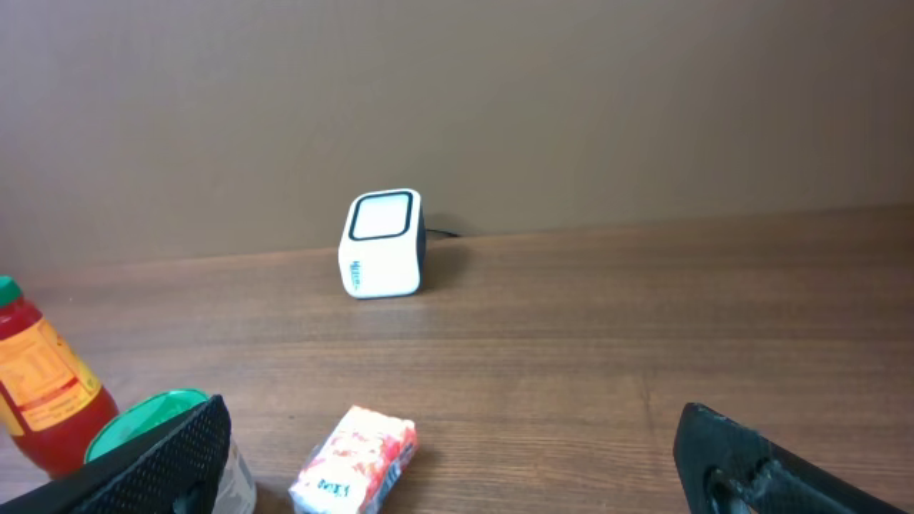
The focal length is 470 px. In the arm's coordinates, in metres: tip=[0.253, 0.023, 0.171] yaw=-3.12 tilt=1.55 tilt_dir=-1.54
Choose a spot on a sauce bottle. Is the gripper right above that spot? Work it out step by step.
Sauce bottle: pixel (59, 406)
Spot straight below the gripper: below the picture
Offset right in the picture ≈ -0.305 m
Offset up in the picture ≈ 0.177 m
Picture right, in the arm's axes = (cos(yaw), sin(yaw)) = (cos(-3.12), sin(-3.12)) = (-1.000, -0.022)
Picture up, in the arm's axes = (-sin(yaw), cos(yaw)) = (0.022, -1.000)
Move = offset right × picture right + offset up × picture up = -0.305 × (-1.000, -0.022) + 0.177 × (0.022, -1.000) = (0.309, -0.170) m
Target = tip + move = (0.253, 0.023) + (0.309, -0.170) = (0.562, -0.147) m
Length of the move = √(0.309² + (-0.170)²) = 0.353 m
Lined up (within 0.02 m)? 0.353 ≥ 0.02, so no
